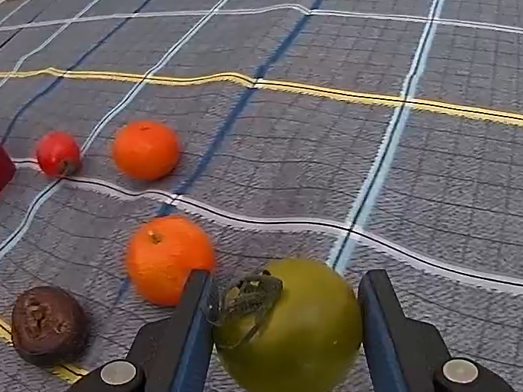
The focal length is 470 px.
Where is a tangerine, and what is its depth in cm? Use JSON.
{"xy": [170, 258], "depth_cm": 19.5}
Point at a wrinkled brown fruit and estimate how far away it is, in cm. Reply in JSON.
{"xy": [50, 322], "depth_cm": 18.9}
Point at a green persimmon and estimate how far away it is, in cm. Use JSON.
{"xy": [293, 330], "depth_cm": 10.1}
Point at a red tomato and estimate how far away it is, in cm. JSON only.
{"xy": [59, 152], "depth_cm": 28.2}
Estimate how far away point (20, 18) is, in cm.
58.4
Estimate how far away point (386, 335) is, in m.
0.093
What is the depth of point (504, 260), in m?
0.191
